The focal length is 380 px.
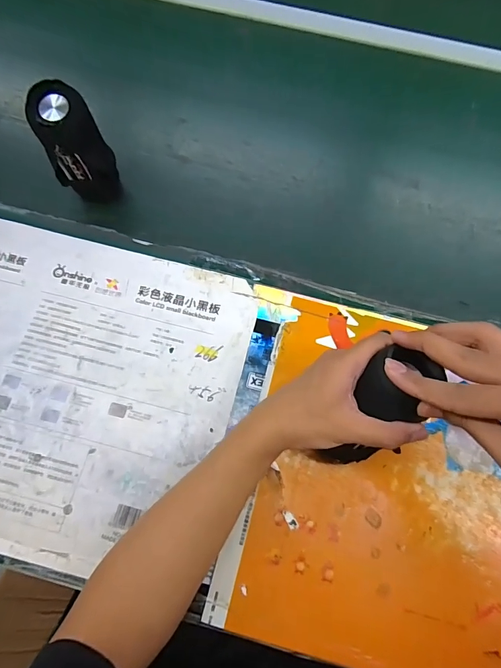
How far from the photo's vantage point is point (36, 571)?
0.385 metres

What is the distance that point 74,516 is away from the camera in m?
0.404

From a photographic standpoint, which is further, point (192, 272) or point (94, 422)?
point (192, 272)

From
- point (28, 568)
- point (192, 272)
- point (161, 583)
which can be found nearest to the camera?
point (161, 583)

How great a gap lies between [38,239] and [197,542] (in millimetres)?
426

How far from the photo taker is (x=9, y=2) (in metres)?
0.619

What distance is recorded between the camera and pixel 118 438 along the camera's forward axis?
0.430m

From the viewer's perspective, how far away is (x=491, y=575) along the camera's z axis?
395mm

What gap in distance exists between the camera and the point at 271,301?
487 millimetres

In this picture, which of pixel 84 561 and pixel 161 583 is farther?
pixel 84 561

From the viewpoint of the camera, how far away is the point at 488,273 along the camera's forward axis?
529 millimetres

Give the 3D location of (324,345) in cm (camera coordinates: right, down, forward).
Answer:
(9.2, 1.4, 47.1)

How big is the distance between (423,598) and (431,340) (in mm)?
279

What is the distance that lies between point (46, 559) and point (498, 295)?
2.067 feet

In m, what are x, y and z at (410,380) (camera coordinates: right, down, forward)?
(0.120, 0.035, 0.282)

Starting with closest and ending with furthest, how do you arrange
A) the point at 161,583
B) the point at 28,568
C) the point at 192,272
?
the point at 161,583 → the point at 28,568 → the point at 192,272

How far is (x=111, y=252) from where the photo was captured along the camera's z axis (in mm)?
503

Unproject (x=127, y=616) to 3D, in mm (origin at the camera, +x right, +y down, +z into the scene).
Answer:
(-102, 235, 313)

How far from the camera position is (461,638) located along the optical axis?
0.376 m

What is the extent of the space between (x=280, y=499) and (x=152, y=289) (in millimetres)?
297

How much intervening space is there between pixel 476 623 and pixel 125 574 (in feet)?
1.151

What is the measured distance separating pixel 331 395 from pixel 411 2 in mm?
1192

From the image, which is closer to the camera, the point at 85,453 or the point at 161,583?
the point at 161,583
